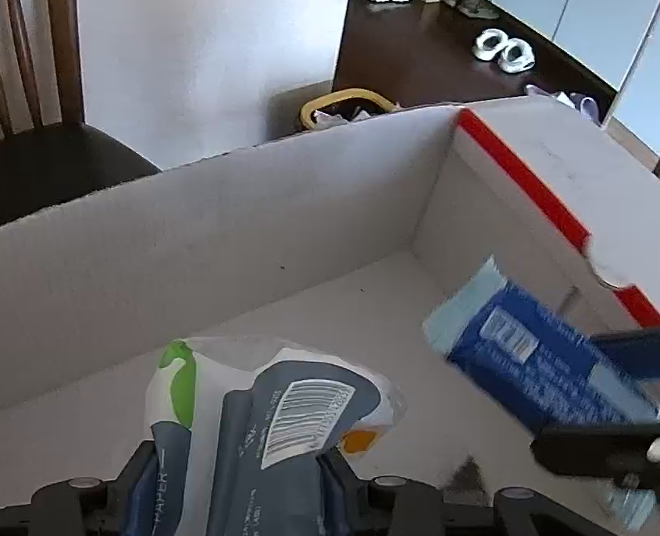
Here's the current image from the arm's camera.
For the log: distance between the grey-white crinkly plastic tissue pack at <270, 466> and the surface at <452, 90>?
Estimated: 2.06 m.
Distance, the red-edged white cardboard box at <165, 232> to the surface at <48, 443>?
Close to 0.12 m.
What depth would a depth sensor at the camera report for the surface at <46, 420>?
Roughly 0.25 m from the viewpoint.
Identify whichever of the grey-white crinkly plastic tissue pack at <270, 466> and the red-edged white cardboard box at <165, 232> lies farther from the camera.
My answer is the red-edged white cardboard box.
